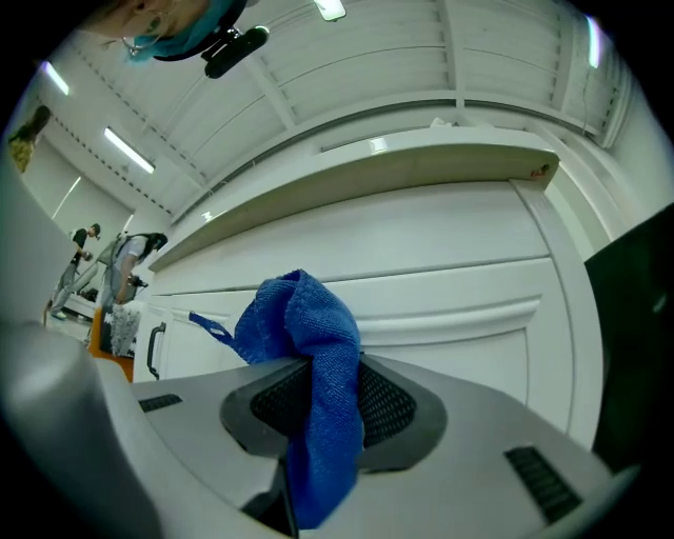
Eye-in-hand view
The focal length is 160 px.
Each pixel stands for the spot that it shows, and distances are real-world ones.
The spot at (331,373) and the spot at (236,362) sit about 4.6 inches from each other.
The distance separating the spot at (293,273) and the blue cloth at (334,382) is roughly 2.8 inches.
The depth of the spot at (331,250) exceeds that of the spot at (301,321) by 2.2 inches.
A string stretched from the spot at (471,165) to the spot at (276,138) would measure 89.6 inches.
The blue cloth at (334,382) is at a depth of 3.2 inches.
